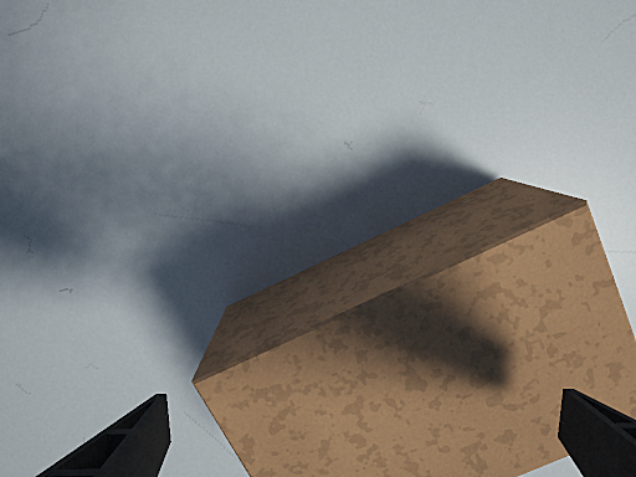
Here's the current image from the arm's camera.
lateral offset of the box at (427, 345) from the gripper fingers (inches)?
0.7 inches to the right.
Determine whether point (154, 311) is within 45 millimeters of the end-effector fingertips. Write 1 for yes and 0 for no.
0
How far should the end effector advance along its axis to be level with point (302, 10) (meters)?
Around 0.065 meters to go.
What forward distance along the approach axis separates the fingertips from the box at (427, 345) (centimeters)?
About 1.3 centimeters, forward only.
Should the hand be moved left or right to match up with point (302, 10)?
Looks like left.
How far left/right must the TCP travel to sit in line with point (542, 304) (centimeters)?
Maybe 4.5 centimeters to the right.
